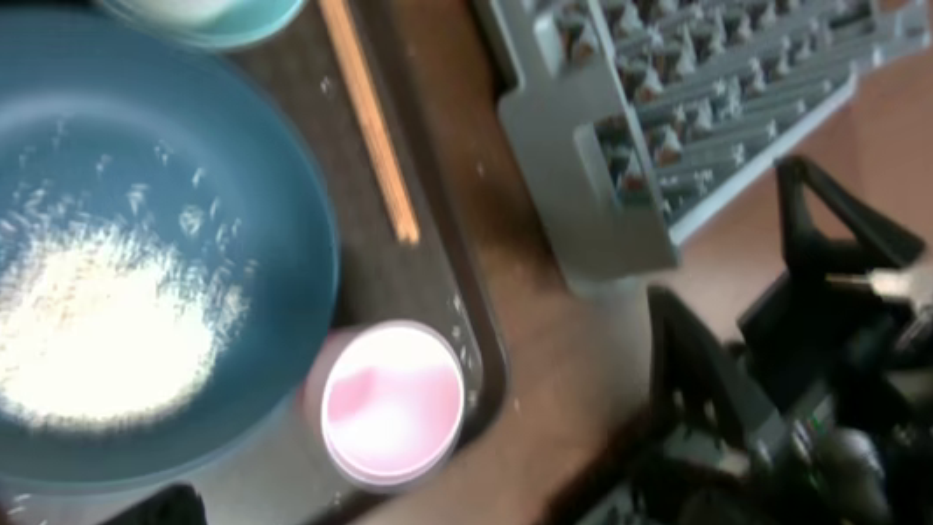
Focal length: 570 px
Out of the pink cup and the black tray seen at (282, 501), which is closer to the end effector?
Go with the pink cup.
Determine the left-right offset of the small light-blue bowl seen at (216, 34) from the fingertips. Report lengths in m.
Maybe 0.111 meters left.
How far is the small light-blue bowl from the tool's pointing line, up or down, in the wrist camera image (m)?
A correction of 0.075 meters up.
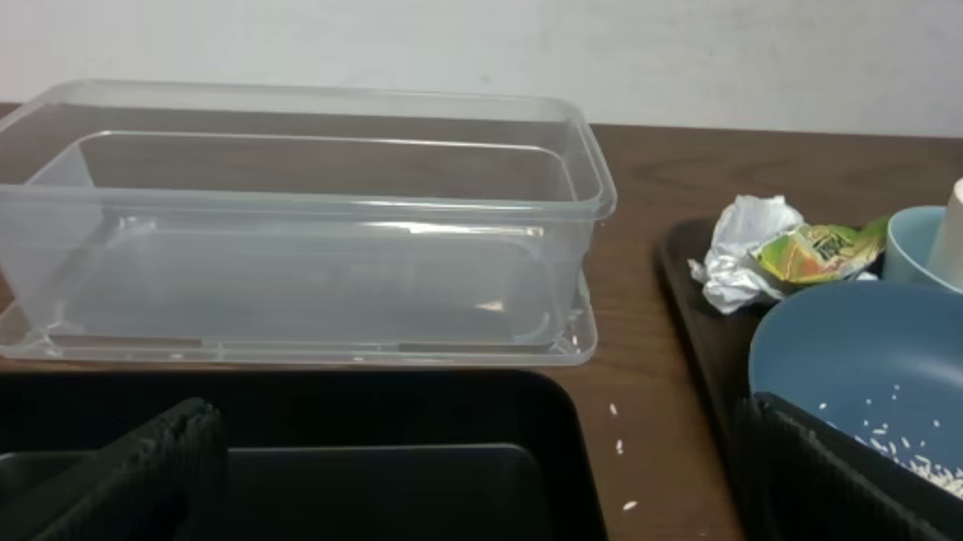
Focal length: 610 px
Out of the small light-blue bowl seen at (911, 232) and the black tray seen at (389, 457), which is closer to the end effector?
Go with the black tray.
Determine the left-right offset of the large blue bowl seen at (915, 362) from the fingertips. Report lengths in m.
Maybe 0.239 meters right.
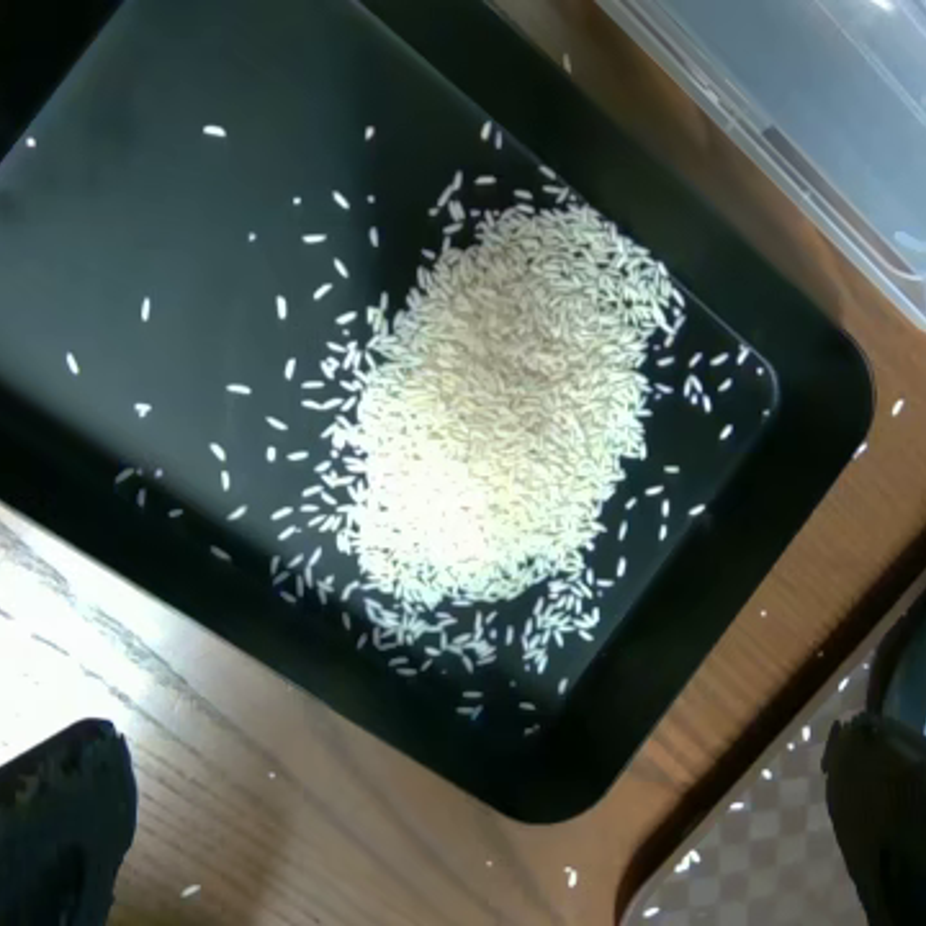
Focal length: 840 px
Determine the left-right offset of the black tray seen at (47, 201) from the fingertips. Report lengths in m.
Maybe 0.126 meters left.
